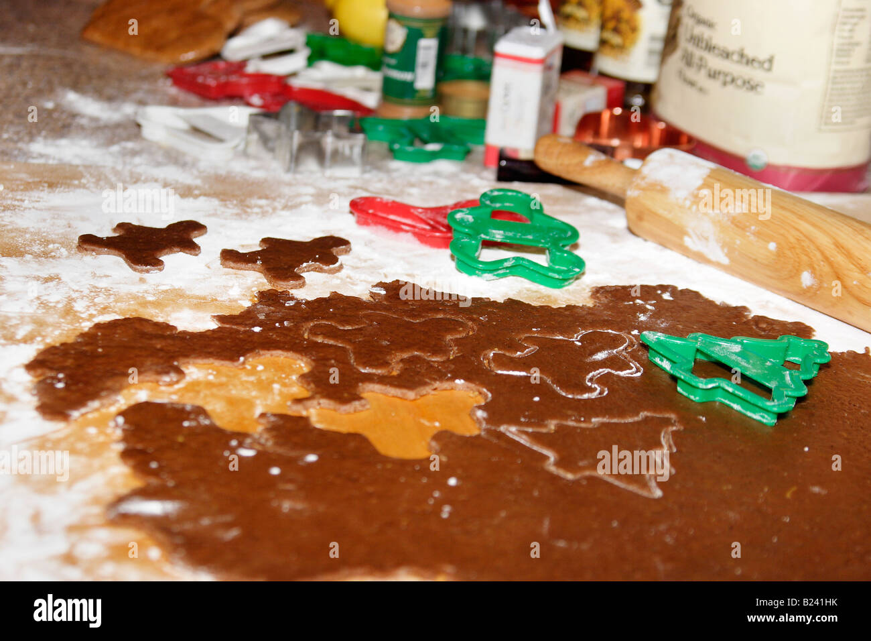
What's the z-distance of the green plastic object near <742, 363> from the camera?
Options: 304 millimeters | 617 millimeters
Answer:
617 millimeters
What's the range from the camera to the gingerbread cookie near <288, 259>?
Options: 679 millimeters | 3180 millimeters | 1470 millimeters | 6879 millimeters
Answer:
679 millimeters
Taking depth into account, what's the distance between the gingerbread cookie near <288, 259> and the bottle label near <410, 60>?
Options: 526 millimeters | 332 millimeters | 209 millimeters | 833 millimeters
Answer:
209 millimeters
